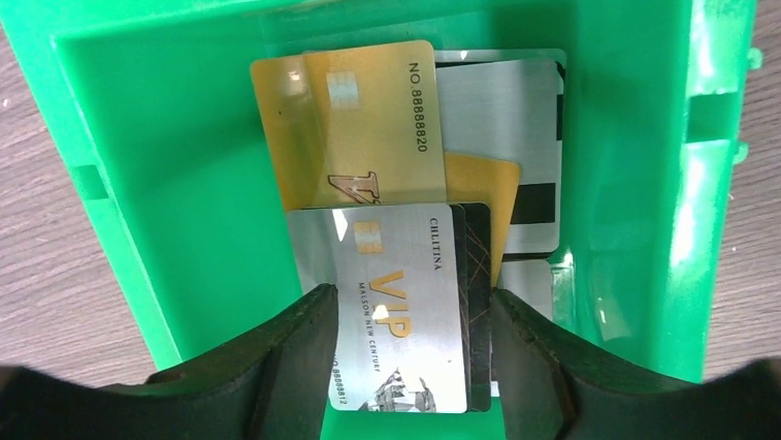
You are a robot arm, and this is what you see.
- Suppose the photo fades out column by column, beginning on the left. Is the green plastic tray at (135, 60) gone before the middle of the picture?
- yes
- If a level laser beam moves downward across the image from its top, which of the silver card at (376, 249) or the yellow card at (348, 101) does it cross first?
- the yellow card
